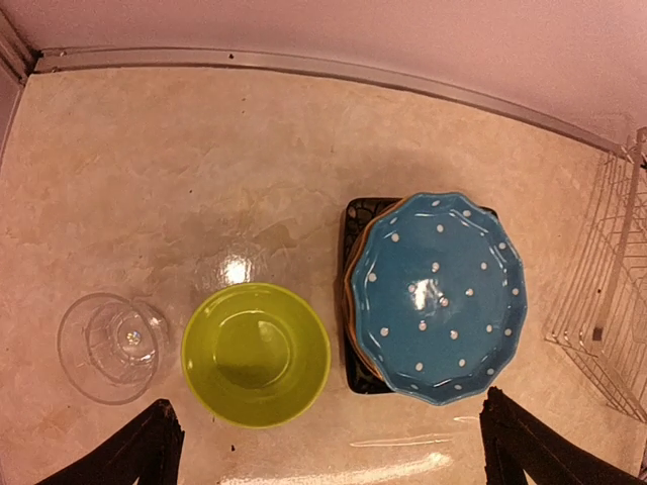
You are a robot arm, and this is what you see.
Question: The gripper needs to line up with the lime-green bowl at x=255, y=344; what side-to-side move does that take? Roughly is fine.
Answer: 6 cm to the left

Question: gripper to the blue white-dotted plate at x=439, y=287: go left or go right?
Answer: right

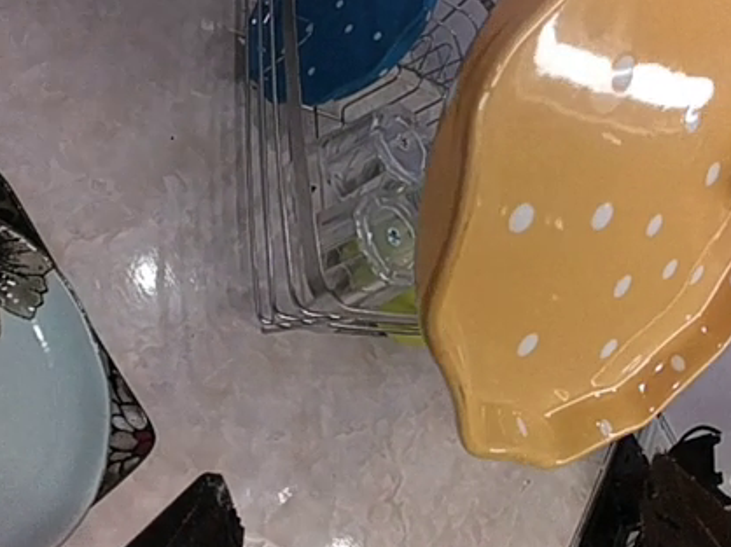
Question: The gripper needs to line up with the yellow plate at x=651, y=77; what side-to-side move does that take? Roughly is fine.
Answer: 6 cm to the right

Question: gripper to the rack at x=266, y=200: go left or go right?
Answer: left

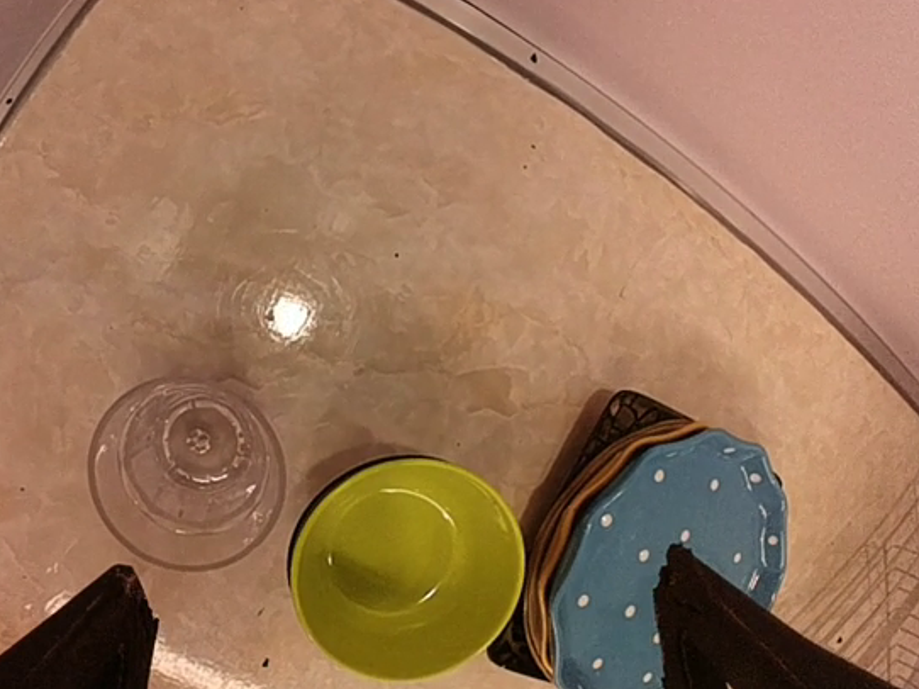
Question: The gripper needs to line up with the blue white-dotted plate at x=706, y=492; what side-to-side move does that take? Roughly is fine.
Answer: 19 cm to the right

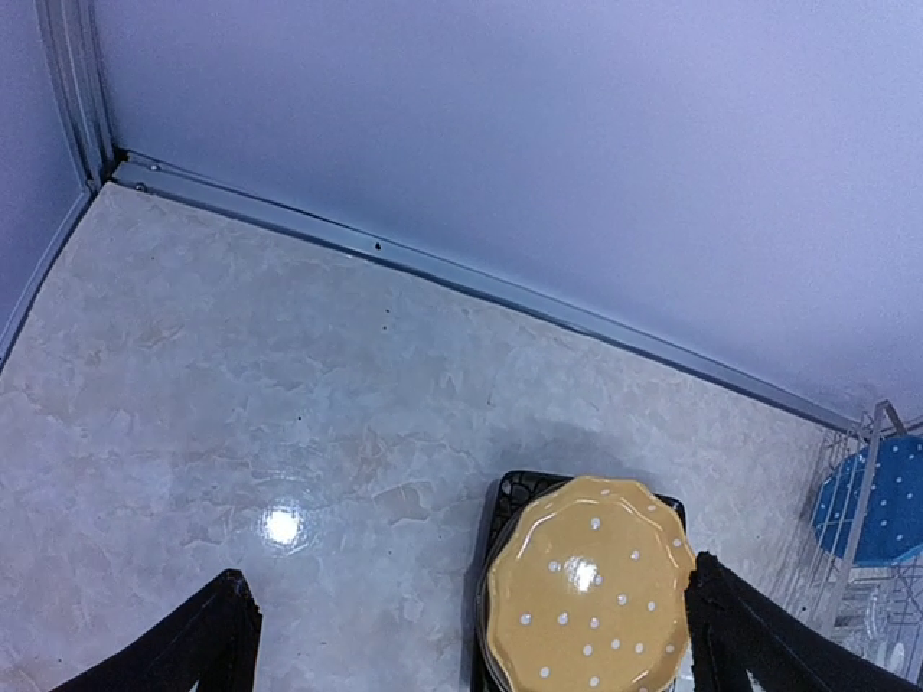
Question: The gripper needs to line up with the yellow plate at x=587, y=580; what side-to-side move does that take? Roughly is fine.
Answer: 9 cm to the right

